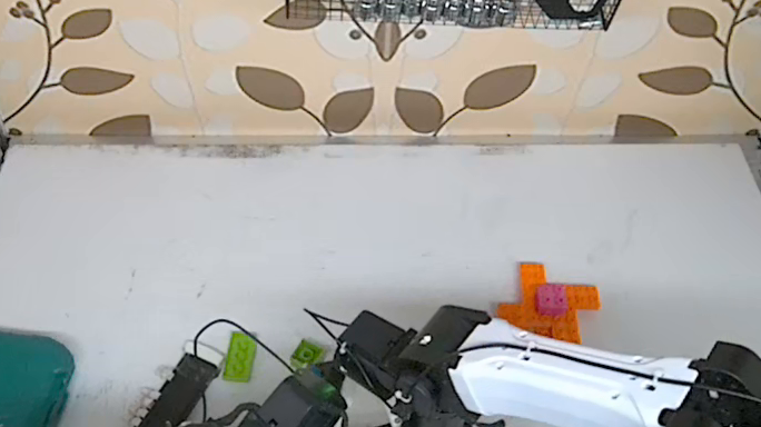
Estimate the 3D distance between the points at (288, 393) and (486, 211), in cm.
53.6
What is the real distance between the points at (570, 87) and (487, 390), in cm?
69.6
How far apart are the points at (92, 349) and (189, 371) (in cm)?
13.3
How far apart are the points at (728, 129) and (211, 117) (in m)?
0.789
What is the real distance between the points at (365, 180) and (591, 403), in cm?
72.0
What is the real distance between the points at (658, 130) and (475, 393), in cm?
78.0
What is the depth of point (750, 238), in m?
1.120
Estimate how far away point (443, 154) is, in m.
1.221
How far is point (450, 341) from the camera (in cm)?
65.0
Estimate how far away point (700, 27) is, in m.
1.106
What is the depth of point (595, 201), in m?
1.141
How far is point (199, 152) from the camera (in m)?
1.216
